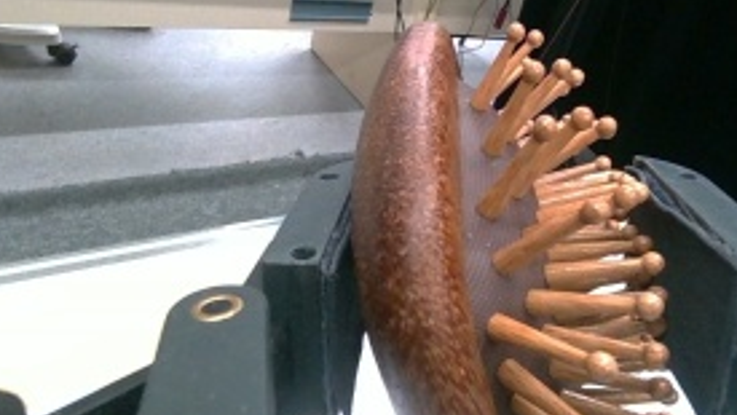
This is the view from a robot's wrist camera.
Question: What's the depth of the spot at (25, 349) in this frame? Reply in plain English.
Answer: The z-distance from the camera to the spot at (25, 349) is 0.31 m.

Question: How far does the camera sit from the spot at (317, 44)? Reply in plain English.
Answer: The spot at (317, 44) sits 2.01 m from the camera.

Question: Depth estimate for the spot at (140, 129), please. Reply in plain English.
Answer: The camera's distance to the spot at (140, 129) comes out to 1.49 m.

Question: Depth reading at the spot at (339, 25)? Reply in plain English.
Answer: From the viewpoint of this photo, the spot at (339, 25) is 1.44 m away.

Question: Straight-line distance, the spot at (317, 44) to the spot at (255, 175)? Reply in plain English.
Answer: The spot at (255, 175) lies at a distance from the spot at (317, 44) of about 0.75 m.

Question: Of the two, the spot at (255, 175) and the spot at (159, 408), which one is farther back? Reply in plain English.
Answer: Between the spot at (255, 175) and the spot at (159, 408), the one lying at greater depth is the spot at (255, 175).

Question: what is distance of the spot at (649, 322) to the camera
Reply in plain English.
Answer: Looking through the camera, the spot at (649, 322) is about 0.08 m away.

